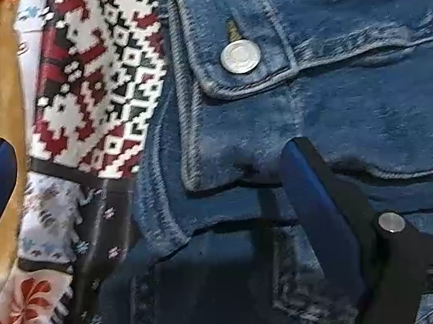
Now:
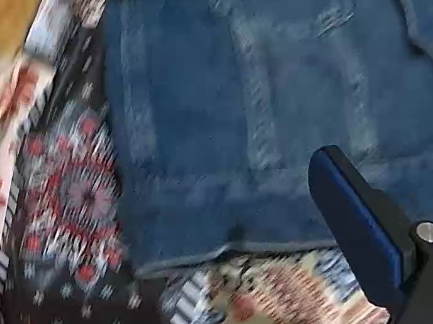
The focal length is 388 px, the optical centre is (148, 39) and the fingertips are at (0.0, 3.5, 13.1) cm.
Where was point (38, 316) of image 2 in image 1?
out of view
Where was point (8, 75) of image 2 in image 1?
[9, 289]
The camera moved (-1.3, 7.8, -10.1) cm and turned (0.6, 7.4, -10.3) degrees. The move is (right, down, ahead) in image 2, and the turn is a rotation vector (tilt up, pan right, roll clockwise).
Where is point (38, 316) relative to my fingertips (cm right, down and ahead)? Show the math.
In image 1: out of view, so can't triangulate
Depth ≈ 16.7 cm
Right of the camera ≈ -6.1 cm
Down from the camera ≈ 15.3 cm
From the fingertips = (right, down, depth) - fingertips = (-6.1, 15.3, 16.7) - (0.0, 3.5, 13.1) = (-6.1, 11.8, 3.6) cm
Is that point where the fingertips would close? no
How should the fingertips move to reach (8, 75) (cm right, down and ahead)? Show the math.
In image 1: (9, 289)
Lens distortion: too large to triangulate
Depth ≈ 23.2 cm
Right of the camera ≈ -8.8 cm
Down from the camera ≈ 2.2 cm
From the fingertips = (right, down, depth) - fingertips = (-8.8, 2.2, 23.2) - (0.0, 3.5, 13.1) = (-8.8, -1.3, 10.1) cm
Is that point where the fingertips would close? no
